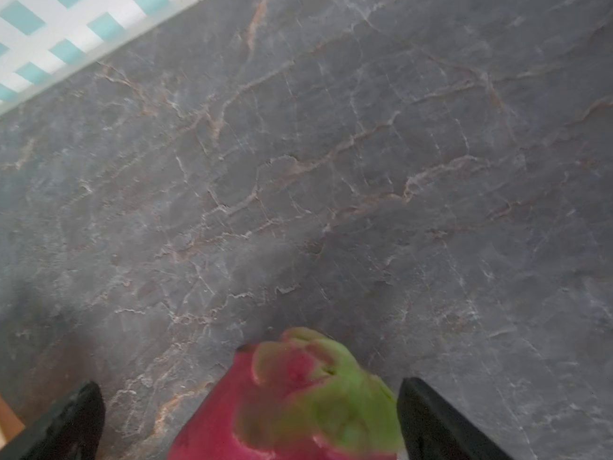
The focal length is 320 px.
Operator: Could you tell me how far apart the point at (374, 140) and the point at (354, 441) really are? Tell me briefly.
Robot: They're about 6 in apart.
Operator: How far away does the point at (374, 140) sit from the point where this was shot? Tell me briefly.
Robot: Close to 8 in.
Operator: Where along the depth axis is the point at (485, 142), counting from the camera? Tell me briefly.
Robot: Maybe 7 in.
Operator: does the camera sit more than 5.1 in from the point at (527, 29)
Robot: Yes
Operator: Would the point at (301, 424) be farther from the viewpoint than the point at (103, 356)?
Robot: No
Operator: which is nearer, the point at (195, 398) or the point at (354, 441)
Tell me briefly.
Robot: It looks like the point at (354, 441) is nearer.
